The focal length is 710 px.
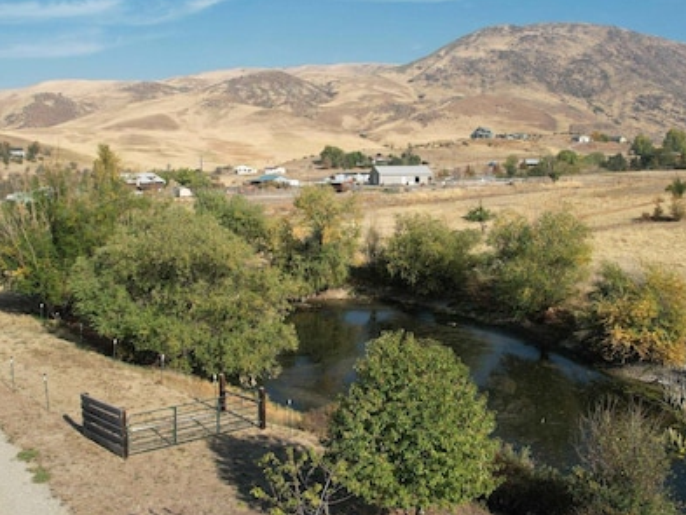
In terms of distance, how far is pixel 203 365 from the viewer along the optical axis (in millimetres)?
27234

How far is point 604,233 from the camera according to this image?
59591mm

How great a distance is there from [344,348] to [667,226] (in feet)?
119

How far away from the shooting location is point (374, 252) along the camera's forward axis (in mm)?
52598

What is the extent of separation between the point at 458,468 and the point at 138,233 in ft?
73.0

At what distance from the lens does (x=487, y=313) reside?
146 feet

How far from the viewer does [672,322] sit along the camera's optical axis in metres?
32.1

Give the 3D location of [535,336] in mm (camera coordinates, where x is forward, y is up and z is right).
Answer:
(39586, -4378, 10740)

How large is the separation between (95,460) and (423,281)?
108 feet

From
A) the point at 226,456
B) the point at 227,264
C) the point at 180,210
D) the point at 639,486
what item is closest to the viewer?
the point at 639,486

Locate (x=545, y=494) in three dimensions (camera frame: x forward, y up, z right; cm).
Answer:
(1712, -567, 485)

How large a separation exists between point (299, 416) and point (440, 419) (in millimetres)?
12080

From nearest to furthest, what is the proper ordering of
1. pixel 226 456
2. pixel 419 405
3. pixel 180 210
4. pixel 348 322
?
pixel 419 405, pixel 226 456, pixel 180 210, pixel 348 322

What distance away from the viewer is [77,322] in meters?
37.0

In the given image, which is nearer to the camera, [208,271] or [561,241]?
[208,271]

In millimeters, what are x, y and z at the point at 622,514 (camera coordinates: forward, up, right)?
(15345, -5497, 5997)

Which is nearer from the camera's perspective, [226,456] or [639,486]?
[639,486]

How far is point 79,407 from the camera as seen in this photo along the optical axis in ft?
72.2

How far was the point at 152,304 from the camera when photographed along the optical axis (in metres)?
28.3

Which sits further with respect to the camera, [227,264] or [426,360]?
[227,264]

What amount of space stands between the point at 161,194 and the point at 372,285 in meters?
36.5

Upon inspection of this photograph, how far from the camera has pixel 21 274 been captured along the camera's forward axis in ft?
118

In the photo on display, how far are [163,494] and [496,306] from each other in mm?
31845
